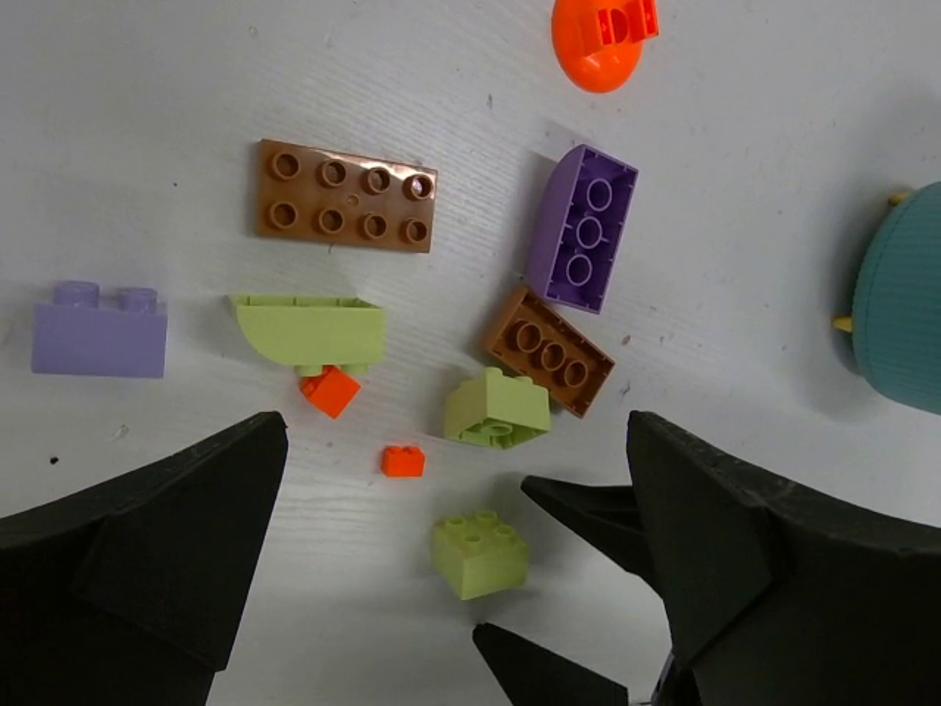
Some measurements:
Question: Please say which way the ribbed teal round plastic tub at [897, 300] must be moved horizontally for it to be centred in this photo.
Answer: left

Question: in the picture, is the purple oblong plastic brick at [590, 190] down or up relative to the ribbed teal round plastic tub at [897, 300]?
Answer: up

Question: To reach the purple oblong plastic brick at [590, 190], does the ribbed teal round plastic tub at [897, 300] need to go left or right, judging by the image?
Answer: left

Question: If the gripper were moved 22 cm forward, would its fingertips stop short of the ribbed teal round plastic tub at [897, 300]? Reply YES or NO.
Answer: NO

